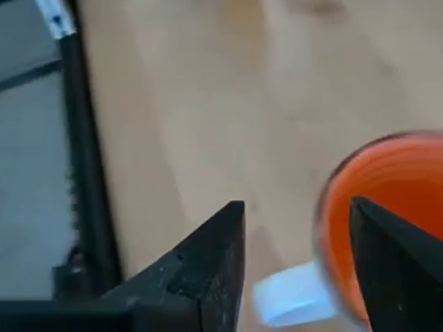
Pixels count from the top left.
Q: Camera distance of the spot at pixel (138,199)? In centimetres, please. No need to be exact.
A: I'd say 29 cm.
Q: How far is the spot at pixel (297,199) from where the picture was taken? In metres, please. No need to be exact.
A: 0.26 m or so.
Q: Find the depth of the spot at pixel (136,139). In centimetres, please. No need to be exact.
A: It's about 32 cm away.
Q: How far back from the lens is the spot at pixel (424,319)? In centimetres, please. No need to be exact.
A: Close to 6 cm.
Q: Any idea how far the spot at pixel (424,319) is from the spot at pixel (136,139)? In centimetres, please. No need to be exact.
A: roughly 28 cm
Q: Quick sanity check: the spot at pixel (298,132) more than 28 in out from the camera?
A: No
